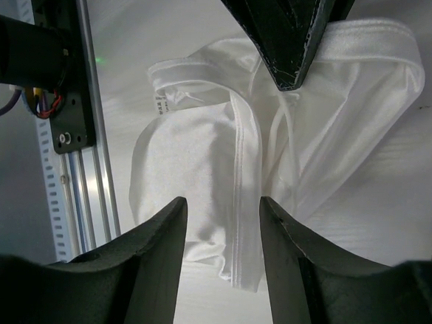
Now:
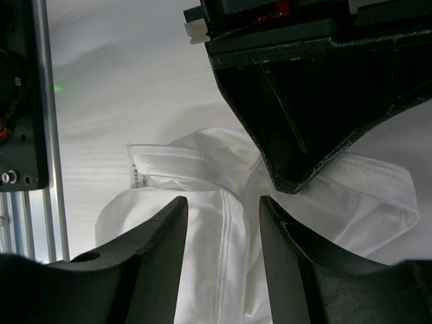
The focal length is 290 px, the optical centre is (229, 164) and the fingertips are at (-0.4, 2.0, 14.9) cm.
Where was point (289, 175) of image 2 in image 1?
[285, 65]
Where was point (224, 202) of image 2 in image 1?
[236, 112]
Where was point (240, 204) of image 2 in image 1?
[248, 105]
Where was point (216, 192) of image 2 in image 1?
[227, 104]
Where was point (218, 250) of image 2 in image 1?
[233, 160]
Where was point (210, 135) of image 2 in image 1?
[218, 49]
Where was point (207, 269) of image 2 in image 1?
[221, 174]
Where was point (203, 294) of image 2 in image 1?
[220, 200]
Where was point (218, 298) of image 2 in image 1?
[236, 205]
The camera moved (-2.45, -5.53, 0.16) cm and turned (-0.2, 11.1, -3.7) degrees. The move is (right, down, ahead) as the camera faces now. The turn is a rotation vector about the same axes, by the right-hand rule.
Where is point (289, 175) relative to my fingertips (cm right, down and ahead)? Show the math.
Same point in image 1: (285, 65)
Lens distortion: small
Without the rotation = (285, 65) rotated by (0.2, -11.1, 3.7) degrees = (234, 68)
Disparity in y = 68 - 175 = -107 px
Pixels from centre = 68 - 164 = -96 px
Depth = (focal length * move down - pixels from centre * move ahead) / disparity = (290 * (-5.53) - (-96) * 0.16) / (-107) = (-1603.7 - (-15.36)) / (-107) = -1588.34 / (-107) = 14.8 cm
Right of the camera = (x - centre x) * depth / focal length = (289 - 229) * 14.8 / 290 = 3.1 cm
Down from the camera = (y - centre y) * depth / focal length = (175 - 164) * 14.8 / 290 = 0.6 cm
From the fingertips = (right, down, depth) - fingertips = (3.1, 0.6, 14.8) - (-0.4, 2.0, 14.9) = (3.5, -1.4, -0.1) cm
Between the fingers? maybe
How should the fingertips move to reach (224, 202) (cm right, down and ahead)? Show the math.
Same point in image 1: (236, 112)
Lens distortion: small
Without the rotation = (236, 112) rotated by (0.2, -11.1, 3.7) degrees = (183, 109)
Disparity in y = 109 - 202 = -93 px
Pixels from centre = 109 - 164 = -55 px
Depth = (focal length * move down - pixels from centre * move ahead) / disparity = (290 * (-5.53) - (-55) * 0.16) / (-93) = (-1603.7 - (-8.8)) / (-93) = -1594.9 / (-93) = 17.1 cm
Right of the camera = (x - centre x) * depth / focal length = (224 - 229) * 17.1 / 290 = -0.3 cm
Down from the camera = (y - centre y) * depth / focal length = (202 - 164) * 17.1 / 290 = 2.2 cm
From the fingertips = (right, down, depth) - fingertips = (-0.3, 2.2, 17.1) - (-0.4, 2.0, 14.9) = (0.1, 0.2, 2.2) cm
Between the fingers? no
